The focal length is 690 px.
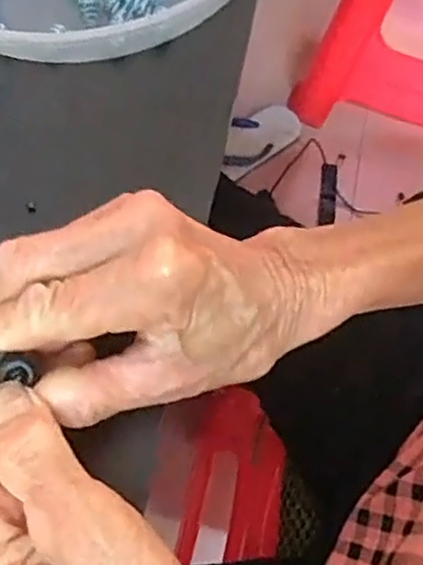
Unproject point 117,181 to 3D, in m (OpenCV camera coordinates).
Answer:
(-0.049, -0.052, 0.349)

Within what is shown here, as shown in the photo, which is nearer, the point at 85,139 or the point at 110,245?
the point at 110,245

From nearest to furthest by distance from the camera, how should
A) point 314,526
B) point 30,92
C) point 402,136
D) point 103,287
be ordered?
point 103,287
point 30,92
point 314,526
point 402,136

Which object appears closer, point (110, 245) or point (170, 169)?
point (110, 245)

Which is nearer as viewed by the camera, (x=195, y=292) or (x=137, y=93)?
(x=195, y=292)

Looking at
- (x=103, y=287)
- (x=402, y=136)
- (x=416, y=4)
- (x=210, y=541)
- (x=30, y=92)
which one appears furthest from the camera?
(x=416, y=4)

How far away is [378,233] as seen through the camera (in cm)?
29.8

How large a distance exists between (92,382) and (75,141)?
15.2 centimetres

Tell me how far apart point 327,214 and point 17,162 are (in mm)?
855

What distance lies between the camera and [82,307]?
222mm

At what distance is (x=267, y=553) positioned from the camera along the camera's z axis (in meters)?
0.502

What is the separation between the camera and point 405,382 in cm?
52.9

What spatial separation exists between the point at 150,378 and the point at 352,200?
0.960m

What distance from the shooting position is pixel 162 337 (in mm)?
242

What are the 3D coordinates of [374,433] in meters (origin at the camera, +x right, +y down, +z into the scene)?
(0.118, 0.110, 0.521)

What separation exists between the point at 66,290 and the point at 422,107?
955 millimetres

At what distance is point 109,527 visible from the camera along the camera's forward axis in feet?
0.659

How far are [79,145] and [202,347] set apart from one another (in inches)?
6.01

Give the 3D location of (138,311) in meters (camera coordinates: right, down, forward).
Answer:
(-0.024, 0.009, 0.224)

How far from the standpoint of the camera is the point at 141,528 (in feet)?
0.682

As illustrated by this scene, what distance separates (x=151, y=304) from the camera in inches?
8.75

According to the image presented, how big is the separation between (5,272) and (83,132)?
5.23 inches

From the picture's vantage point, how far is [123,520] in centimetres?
20.5
